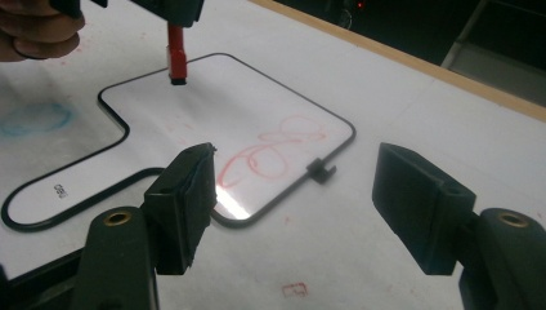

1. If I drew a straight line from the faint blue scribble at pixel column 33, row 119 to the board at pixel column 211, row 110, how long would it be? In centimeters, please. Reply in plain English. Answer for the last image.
A string stretched from the faint blue scribble at pixel column 33, row 119 to the board at pixel column 211, row 110 would measure 15 cm.
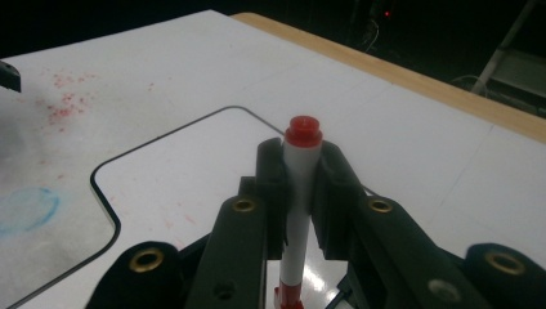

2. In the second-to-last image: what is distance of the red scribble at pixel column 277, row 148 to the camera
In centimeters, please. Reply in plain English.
The camera is separated from the red scribble at pixel column 277, row 148 by 24 cm.
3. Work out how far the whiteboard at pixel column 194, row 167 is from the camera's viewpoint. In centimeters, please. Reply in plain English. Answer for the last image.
The whiteboard at pixel column 194, row 167 has a depth from the camera of 24 cm.
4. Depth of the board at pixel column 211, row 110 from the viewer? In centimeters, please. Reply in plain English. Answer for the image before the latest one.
The board at pixel column 211, row 110 is at a depth of 26 cm.
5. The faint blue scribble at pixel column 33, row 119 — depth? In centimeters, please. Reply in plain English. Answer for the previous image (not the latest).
Along the camera's viewing axis, the faint blue scribble at pixel column 33, row 119 is 23 cm out.
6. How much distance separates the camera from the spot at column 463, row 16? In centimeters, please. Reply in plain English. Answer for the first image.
The z-distance from the camera to the spot at column 463, row 16 is 133 cm.
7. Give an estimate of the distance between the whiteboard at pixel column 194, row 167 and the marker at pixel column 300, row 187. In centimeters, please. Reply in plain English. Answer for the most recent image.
The estimated distance from the marker at pixel column 300, row 187 to the whiteboard at pixel column 194, row 167 is 16 cm.
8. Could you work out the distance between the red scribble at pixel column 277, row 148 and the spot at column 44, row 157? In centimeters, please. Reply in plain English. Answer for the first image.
The estimated distance from the spot at column 44, row 157 to the red scribble at pixel column 277, row 148 is 18 cm.
